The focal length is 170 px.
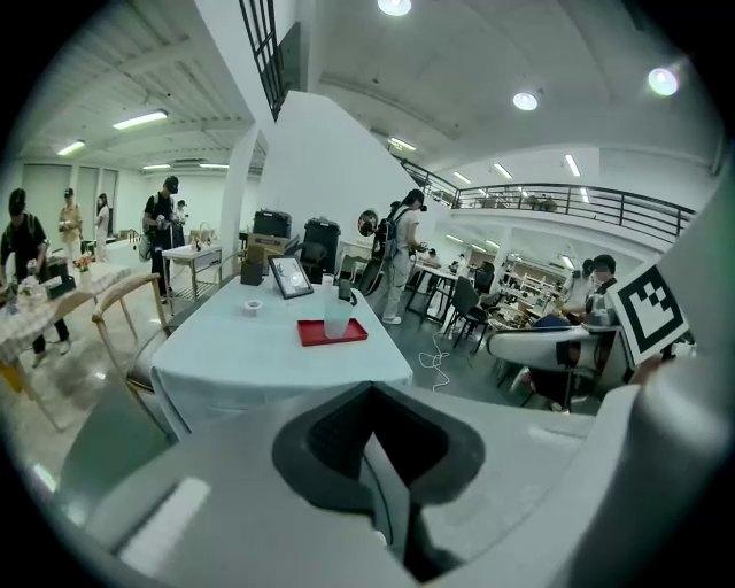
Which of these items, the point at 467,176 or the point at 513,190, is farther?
the point at 467,176

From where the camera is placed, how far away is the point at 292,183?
262.1 cm

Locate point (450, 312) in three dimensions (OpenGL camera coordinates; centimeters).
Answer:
(122.8, -25.7, -246.8)

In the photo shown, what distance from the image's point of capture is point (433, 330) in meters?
2.22

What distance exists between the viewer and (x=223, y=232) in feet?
6.55

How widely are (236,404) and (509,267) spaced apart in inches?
207.73

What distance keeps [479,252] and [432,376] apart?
14.371ft

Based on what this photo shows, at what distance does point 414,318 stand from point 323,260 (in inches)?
65.19

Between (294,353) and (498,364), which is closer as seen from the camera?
(294,353)

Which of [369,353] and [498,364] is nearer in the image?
[369,353]

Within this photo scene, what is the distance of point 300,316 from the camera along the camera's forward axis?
543 mm

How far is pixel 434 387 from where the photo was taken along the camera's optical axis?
1242 millimetres

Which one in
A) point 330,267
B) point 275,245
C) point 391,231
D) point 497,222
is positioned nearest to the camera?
point 391,231

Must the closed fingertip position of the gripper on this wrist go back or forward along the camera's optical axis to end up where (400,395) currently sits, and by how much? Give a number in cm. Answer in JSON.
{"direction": "back", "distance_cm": 2.6}

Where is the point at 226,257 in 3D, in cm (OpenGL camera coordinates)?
(-211.1, 56.7, -212.0)

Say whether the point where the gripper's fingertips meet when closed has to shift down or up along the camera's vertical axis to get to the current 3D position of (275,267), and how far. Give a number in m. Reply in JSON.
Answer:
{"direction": "up", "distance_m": 0.170}

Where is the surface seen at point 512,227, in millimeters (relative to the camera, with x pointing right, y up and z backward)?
(3311, 1574, -3183)

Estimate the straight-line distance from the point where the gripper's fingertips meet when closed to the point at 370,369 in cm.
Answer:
30.7

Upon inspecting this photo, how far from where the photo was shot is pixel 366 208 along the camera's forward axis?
10.588 feet

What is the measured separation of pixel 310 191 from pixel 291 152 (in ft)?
2.76

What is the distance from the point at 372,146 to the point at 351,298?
355.3 centimetres

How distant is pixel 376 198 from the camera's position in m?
3.21

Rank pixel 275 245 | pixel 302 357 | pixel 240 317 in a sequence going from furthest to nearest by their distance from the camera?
pixel 275 245
pixel 240 317
pixel 302 357

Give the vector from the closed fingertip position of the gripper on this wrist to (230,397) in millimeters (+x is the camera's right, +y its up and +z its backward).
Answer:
(-280, -147, -147)

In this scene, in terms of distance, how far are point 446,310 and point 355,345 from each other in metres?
2.29

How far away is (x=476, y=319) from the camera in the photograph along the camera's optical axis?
1.72 meters

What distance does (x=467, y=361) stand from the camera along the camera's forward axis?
168.9 cm
